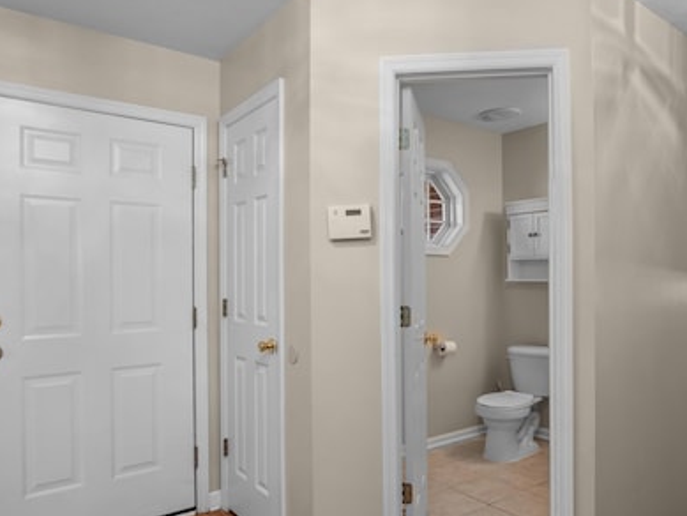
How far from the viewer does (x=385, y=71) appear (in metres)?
2.13

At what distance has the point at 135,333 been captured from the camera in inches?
109

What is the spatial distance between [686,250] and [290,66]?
6.70 ft

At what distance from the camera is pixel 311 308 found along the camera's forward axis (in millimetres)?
2166

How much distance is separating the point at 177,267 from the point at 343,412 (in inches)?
49.7

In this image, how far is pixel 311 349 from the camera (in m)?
2.16

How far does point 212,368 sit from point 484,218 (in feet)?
7.97

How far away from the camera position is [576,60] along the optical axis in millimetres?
1993

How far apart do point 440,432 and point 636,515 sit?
1.91 meters

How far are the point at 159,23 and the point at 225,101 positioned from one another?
0.47 metres

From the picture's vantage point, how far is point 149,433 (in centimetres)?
278

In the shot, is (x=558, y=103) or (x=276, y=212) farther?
(x=276, y=212)

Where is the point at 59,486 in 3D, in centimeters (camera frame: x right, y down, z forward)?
(-128, 105, 258)

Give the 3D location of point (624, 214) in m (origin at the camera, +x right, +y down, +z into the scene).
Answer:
(1.16, -0.18, 2.10)

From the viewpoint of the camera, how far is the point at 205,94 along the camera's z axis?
9.84 feet

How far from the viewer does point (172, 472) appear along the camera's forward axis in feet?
9.28

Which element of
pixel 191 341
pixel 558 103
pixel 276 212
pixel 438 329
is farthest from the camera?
pixel 438 329

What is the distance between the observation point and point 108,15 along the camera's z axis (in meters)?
2.57

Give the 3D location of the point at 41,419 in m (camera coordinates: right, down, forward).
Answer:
(-1.34, 0.73, 2.57)

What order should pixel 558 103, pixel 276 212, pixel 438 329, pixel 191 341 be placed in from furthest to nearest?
1. pixel 438 329
2. pixel 191 341
3. pixel 276 212
4. pixel 558 103

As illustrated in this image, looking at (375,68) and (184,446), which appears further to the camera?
(184,446)

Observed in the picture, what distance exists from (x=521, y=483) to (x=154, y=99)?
303 centimetres

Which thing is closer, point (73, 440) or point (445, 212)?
point (73, 440)
